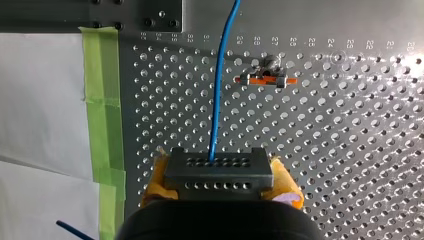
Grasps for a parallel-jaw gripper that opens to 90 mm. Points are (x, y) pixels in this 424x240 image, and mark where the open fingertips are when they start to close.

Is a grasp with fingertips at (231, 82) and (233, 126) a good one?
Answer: No

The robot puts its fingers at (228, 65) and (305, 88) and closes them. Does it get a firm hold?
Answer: Yes

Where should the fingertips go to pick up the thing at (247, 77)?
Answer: [[265, 97], [267, 55]]

